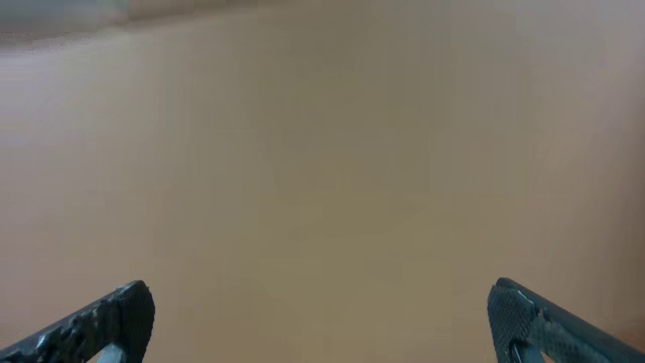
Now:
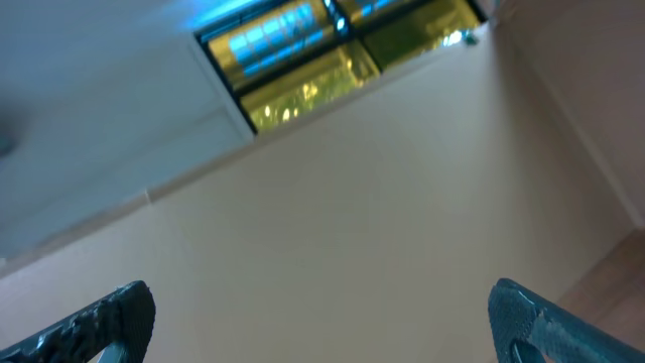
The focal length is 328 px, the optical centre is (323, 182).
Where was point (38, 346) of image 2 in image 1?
on the gripper
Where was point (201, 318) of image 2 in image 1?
[153, 210]
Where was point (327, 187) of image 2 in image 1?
[376, 87]
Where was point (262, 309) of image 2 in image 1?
[237, 224]
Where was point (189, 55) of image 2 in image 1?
out of view
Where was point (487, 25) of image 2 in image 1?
out of view
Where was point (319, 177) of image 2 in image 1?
[370, 70]
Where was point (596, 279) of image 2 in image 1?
out of view
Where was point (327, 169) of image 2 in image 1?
[384, 62]
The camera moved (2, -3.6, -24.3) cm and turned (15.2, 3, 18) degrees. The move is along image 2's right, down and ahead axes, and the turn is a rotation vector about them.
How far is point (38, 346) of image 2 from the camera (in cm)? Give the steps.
Match in image 1: it moves with the camera, so can't triangulate
Estimated depth ≈ 6.1 cm
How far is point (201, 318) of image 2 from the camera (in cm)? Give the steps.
Match in image 1: (153, 210)
Lens distortion: small
With the camera's turn undone = (153, 210) rotated by (-15.2, -3, -18) degrees = (149, 365)
Shift in x = 149 - 201 = -52 px
Pixels from centre = 149 - 323 = -174 px
Depth = (focal length · move right - pixels from centre · move ahead) / shift = (328 · 2 - (-174) · (-24.3)) / (-52) = (656 - 4228.2) / (-52) = -3572.2 / (-52) = 68.7 cm
